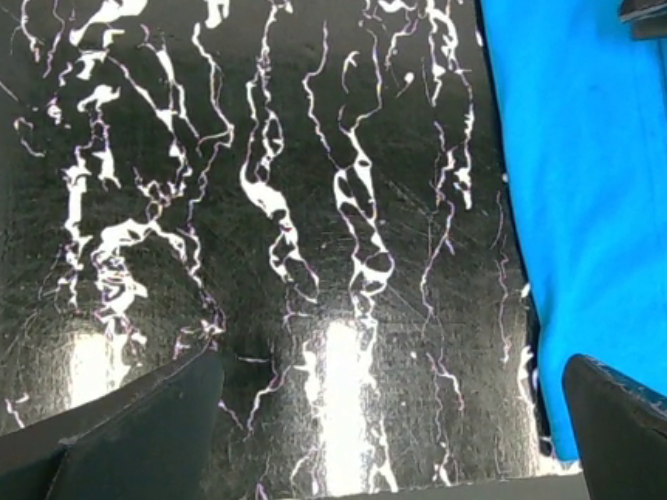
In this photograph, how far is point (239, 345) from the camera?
346 millimetres

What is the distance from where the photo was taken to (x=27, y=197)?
33.7 cm

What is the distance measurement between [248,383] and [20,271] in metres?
0.131

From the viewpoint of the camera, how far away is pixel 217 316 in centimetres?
34.6

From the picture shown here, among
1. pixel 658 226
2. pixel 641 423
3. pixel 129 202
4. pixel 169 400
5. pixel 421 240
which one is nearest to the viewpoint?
pixel 641 423

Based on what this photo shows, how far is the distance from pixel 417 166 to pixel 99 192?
184 millimetres

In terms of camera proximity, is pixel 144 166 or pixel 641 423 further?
pixel 144 166

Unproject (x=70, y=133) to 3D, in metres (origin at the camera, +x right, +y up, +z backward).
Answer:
(-0.140, 0.062, -0.346)

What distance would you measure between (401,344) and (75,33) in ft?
0.830

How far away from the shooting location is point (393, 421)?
35.5 centimetres

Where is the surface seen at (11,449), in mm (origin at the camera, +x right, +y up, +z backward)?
(-45, -28, -88)

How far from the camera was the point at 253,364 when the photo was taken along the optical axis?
345 mm

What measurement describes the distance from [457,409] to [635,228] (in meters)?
0.179

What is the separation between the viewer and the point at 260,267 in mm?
354

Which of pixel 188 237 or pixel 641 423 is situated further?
pixel 188 237

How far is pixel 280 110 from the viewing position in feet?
1.216

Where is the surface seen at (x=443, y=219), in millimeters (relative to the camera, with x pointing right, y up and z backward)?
(70, 19, -380)

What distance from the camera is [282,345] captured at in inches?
13.78

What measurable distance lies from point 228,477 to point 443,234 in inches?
7.56

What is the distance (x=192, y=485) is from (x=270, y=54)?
294 mm

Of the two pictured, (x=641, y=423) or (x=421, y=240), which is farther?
(x=421, y=240)

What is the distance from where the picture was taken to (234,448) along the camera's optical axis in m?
0.337

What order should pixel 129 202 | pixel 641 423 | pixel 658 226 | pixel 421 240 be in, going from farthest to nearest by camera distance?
1. pixel 658 226
2. pixel 421 240
3. pixel 129 202
4. pixel 641 423
